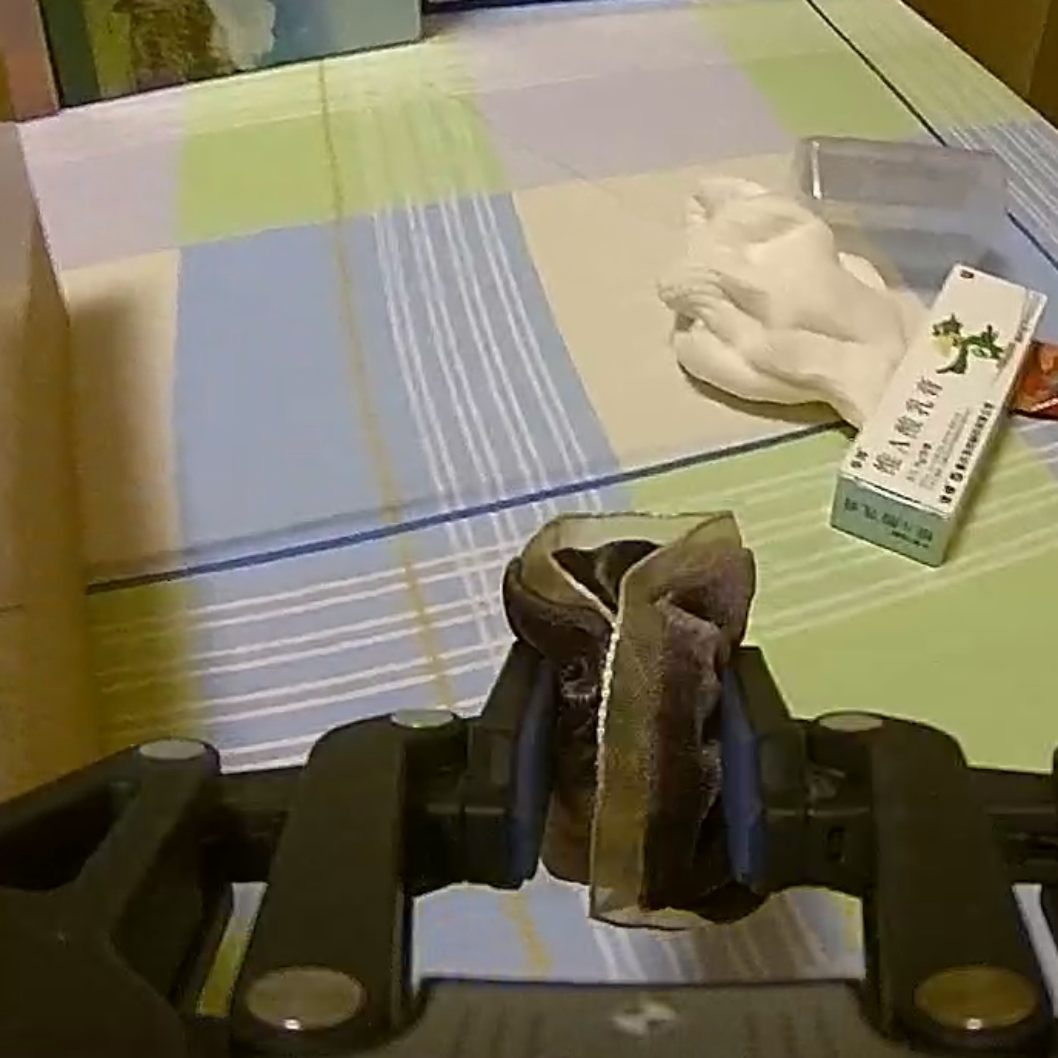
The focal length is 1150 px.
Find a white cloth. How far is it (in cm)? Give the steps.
Pixel: (778, 314)
Opposite edges: (679, 262), (903, 352)
Apparent span = sqrt((903 - 679)^2 + (352 - 262)^2) = 241 px
Physical span: about 8.6 cm
Distance from the camera = focal length * physical span / apparent span = 1150 * 8.6 / 241 = 41.0 cm
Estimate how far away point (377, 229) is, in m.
0.470
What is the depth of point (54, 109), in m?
0.531
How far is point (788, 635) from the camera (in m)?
0.334
